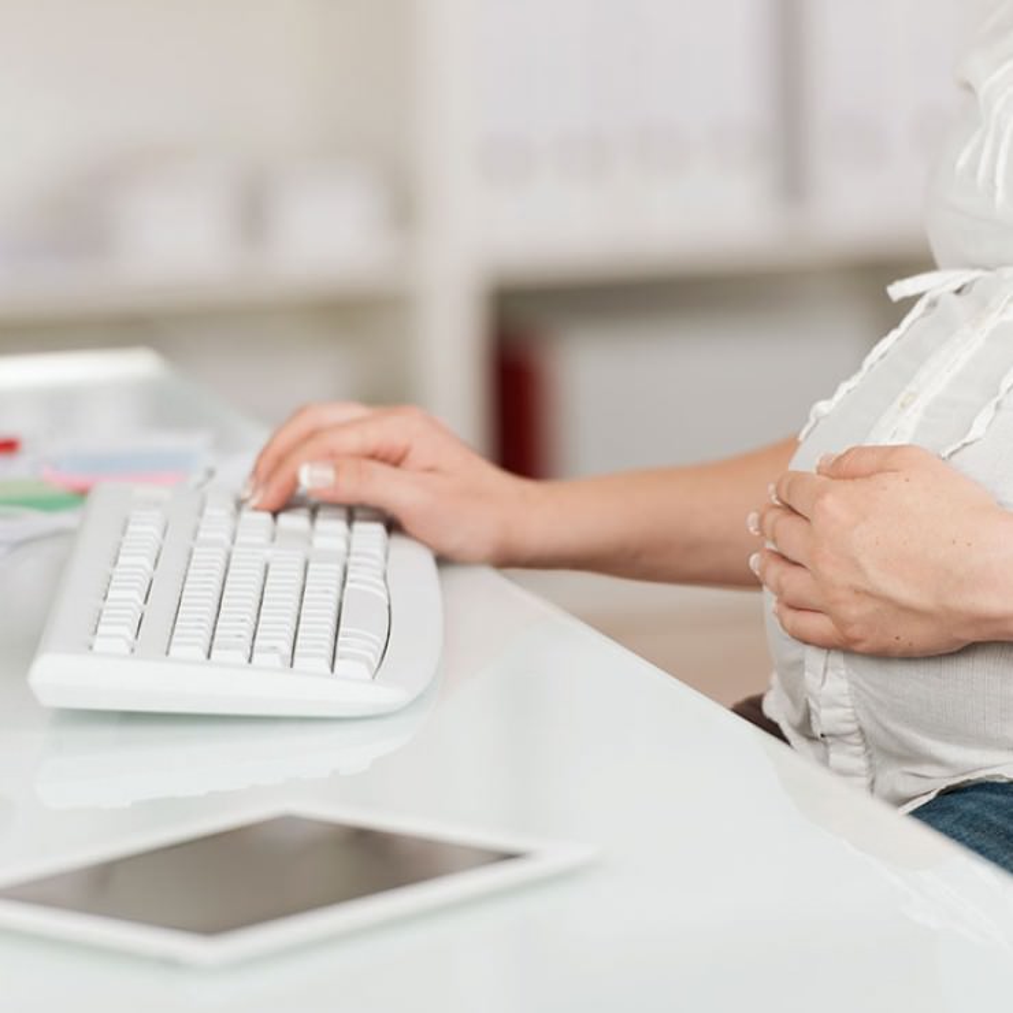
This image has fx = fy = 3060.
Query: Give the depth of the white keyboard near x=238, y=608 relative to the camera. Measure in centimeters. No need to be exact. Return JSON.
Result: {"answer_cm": 142}
